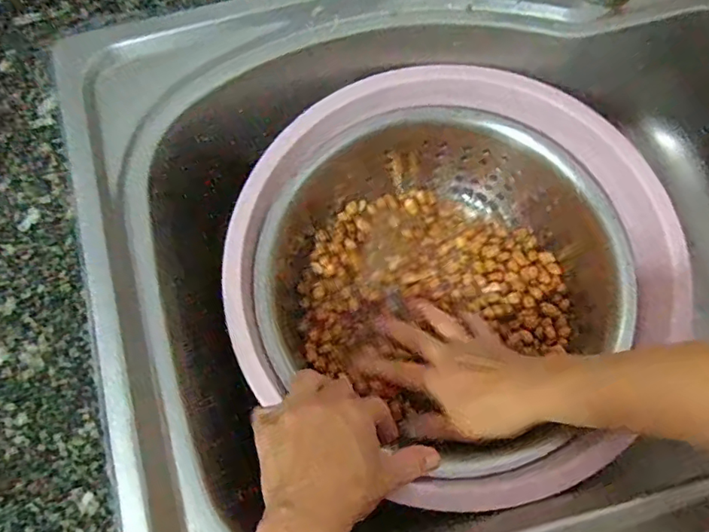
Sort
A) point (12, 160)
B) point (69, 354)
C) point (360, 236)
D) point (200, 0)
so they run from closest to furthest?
point (69, 354), point (12, 160), point (200, 0), point (360, 236)

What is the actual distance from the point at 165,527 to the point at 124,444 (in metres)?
0.052

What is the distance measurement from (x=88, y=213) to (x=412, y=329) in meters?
0.262

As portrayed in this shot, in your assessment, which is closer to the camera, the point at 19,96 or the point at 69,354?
the point at 69,354

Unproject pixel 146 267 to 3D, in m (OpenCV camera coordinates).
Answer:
(-0.135, 0.001, 0.350)

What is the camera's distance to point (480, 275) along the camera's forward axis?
1.634 ft

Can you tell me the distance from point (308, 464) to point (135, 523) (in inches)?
3.89

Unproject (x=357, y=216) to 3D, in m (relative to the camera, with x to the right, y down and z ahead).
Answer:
(0.003, -0.047, 0.512)

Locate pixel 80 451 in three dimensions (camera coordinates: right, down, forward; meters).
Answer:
(-0.156, 0.106, 0.308)

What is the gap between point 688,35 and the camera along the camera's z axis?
0.464 metres

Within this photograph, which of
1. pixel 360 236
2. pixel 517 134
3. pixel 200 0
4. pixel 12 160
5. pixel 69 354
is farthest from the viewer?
pixel 360 236

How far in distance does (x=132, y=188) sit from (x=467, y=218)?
30.3 cm

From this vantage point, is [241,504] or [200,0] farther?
[200,0]

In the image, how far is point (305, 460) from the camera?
31.9 centimetres

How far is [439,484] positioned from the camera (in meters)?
0.364

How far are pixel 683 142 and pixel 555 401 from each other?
0.324 m

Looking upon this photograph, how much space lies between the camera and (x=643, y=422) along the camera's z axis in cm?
30.2

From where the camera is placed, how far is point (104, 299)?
33.0cm

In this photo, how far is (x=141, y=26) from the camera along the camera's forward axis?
38.8 centimetres

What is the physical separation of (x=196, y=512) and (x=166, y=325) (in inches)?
4.46

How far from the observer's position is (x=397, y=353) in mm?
442

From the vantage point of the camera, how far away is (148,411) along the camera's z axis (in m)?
0.318

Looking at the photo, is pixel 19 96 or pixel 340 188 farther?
pixel 340 188
